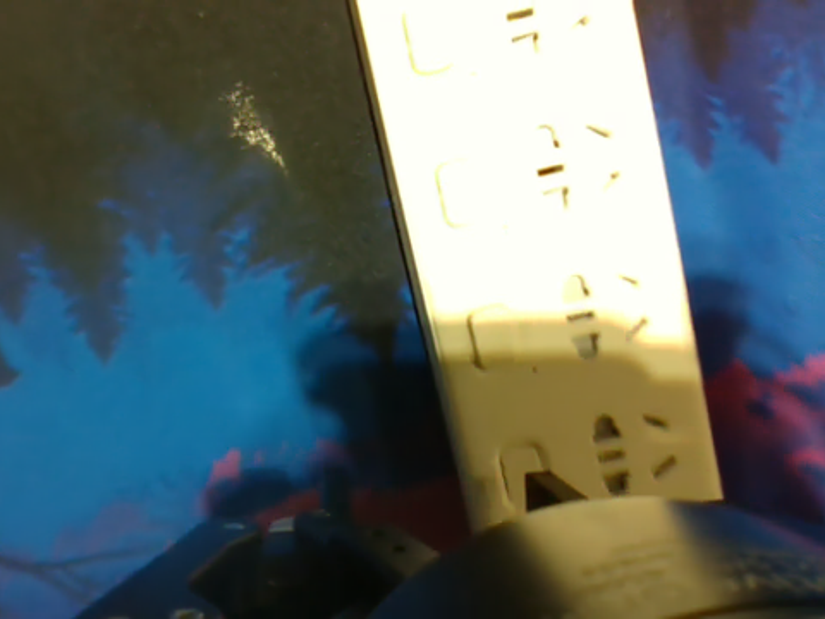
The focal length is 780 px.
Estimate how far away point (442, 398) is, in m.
0.229
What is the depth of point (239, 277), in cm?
24.5
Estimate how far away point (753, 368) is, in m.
0.249
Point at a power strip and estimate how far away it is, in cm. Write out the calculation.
Location: (507, 78)
Endpoints: (411, 272), (673, 224)
Size in pixels = √((673 - 411)² + (272 - 224)²) = 266 px
Actual size ≈ 7.3 cm
Distance from the camera = focal length × actual size / size in pixels = 780 × 7.3 / 266 = 21.4 cm
